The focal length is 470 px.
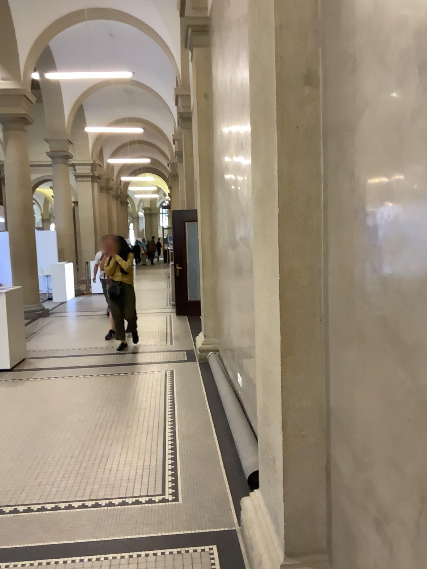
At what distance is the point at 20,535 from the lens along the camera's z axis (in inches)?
100

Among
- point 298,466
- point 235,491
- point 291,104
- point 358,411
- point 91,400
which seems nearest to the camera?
point 358,411

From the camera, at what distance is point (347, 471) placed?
1660mm

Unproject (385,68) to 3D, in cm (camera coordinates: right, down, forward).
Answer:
(45, -57, 126)

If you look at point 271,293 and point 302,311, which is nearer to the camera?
point 302,311

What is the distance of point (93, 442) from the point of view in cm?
367

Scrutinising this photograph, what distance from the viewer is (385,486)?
136 centimetres

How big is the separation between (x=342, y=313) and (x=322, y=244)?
1.01 ft

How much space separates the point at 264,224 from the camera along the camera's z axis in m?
2.07

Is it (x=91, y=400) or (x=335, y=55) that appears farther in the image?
(x=91, y=400)

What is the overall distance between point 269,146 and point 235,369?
9.05ft

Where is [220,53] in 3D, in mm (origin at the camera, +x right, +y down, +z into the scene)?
(55, -2172, 4477)

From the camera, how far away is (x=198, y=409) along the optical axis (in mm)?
4355

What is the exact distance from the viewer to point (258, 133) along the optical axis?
2070 mm

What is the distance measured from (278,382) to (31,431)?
109 inches

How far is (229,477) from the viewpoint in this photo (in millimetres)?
3094

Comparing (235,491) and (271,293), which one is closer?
(271,293)

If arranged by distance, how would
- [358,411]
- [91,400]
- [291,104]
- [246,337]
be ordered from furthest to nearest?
[91,400]
[246,337]
[291,104]
[358,411]

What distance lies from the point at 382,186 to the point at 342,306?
499mm

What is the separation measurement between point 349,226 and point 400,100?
47 cm

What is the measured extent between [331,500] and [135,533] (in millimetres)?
1211

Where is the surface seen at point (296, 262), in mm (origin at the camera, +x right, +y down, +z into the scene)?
(315, -80, 1833)

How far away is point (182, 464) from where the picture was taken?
10.8ft
